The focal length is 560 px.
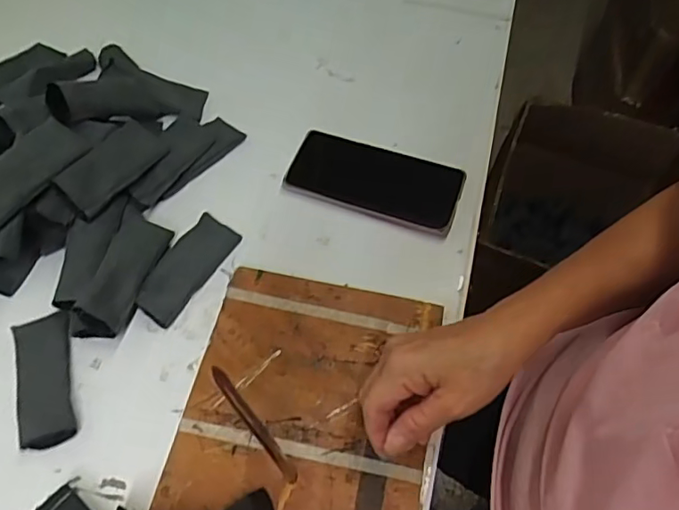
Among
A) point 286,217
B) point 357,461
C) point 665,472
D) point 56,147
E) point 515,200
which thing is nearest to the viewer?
point 665,472

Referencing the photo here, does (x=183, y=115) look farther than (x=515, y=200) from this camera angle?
No

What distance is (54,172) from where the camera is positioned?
1.454 ft

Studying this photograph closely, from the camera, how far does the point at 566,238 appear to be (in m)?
1.106

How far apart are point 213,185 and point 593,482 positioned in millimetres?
387

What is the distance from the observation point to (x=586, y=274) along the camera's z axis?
369mm

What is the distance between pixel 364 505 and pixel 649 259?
252mm

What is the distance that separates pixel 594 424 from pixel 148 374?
32.2 centimetres

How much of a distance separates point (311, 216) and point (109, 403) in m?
0.227

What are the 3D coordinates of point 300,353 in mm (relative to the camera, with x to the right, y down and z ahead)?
(-30, 76, 437)

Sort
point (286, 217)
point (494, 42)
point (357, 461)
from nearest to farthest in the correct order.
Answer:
point (357, 461) → point (286, 217) → point (494, 42)

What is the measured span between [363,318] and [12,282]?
0.962ft

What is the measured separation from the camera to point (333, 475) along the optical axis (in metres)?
0.393

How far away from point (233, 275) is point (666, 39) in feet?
3.615

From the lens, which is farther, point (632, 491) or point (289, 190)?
point (289, 190)

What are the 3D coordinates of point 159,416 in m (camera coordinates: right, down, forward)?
(-0.136, 0.122, 0.428)

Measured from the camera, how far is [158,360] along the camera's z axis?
1.476 ft

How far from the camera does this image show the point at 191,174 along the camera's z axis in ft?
1.732

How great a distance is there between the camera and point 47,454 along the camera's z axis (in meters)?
0.412

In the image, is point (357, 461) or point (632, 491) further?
point (357, 461)

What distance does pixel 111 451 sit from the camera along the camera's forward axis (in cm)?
41.3

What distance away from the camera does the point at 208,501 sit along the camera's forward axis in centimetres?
38.6

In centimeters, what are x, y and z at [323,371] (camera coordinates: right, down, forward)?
(-1.2, 8.9, 43.1)
